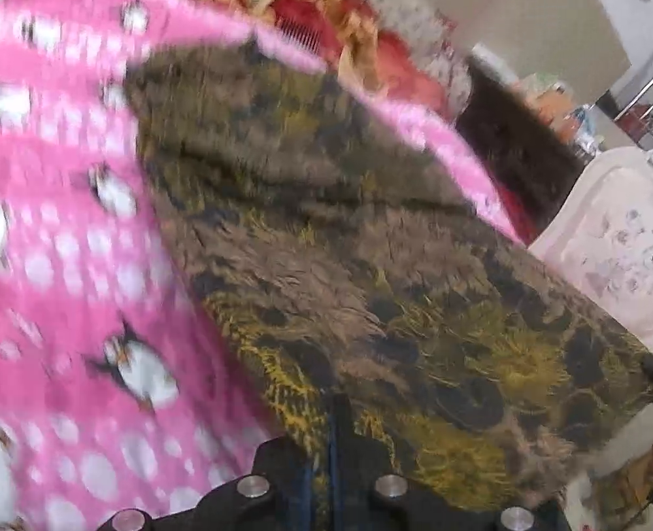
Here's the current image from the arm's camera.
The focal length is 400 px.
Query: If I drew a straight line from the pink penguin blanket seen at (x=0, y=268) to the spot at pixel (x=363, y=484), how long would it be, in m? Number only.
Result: 0.209
